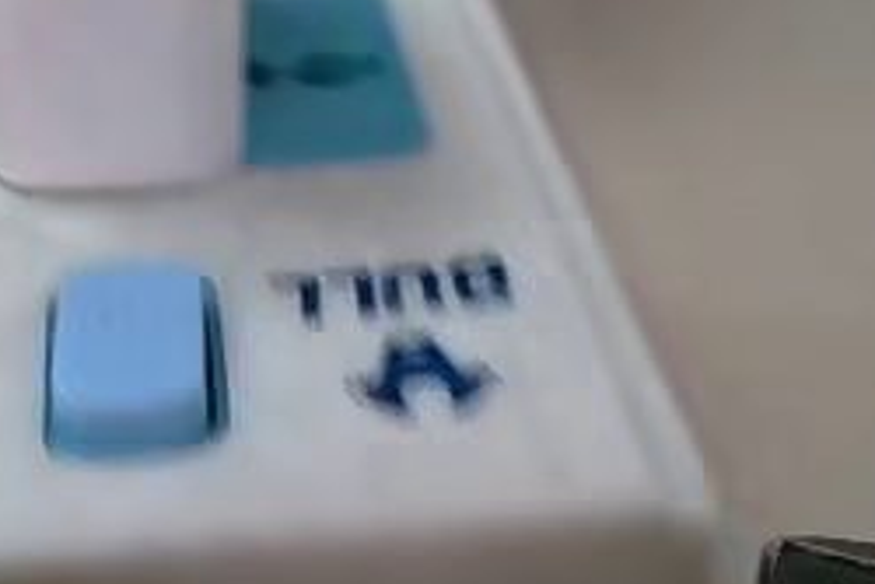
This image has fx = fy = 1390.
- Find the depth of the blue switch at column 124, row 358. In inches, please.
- Roughly 3.7 inches from the viewpoint.
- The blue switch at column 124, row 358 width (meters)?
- That'd be about 0.012 meters.
